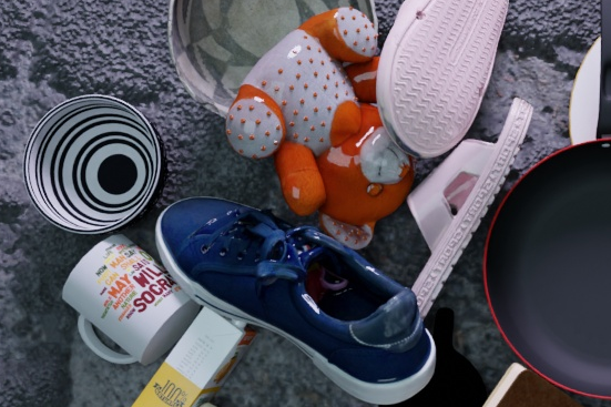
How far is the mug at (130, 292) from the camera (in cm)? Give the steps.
Edge pixels: (79, 260), (170, 350)
Real size ≈ 11.1 cm
Size in pixels = √((170 − 79)² + (350 − 260)²) = 128 px
Focal length ≈ 1020 px
Depth = focal length × real size / size in pixels = 1020 × 11.1 / 128 = 88.5 cm
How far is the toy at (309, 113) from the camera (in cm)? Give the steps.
Edge pixels: (259, 58), (400, 204)
Real size ≈ 16.7 cm
Size in pixels = √((400 − 259)² + (204 − 58)²) = 203 px
Depth = focal length × real size / size in pixels = 1020 × 16.7 / 203 = 83.9 cm
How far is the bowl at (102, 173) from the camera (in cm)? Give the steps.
Edge pixels: (23, 164), (164, 164)
Real size ≈ 12.4 cm
Size in pixels = 164 − 23 = 141 px
Depth = focal length × real size / size in pixels = 1020 × 12.4 / 141 = 89.7 cm
